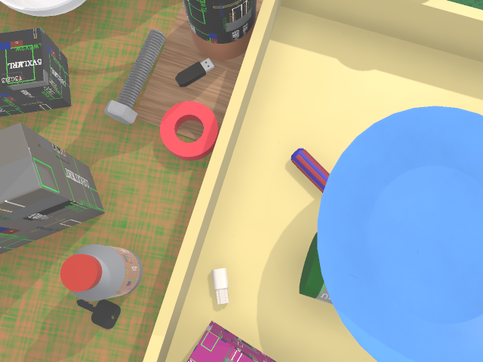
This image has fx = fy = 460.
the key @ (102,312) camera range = 484 millimeters
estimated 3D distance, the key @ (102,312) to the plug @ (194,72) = 280 millimeters
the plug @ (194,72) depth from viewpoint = 524 millimeters
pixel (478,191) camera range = 449 millimeters
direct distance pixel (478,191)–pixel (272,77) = 248 millimeters
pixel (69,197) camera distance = 406 millimeters
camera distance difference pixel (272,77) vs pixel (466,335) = 115 millimeters
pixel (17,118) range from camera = 528 millimeters
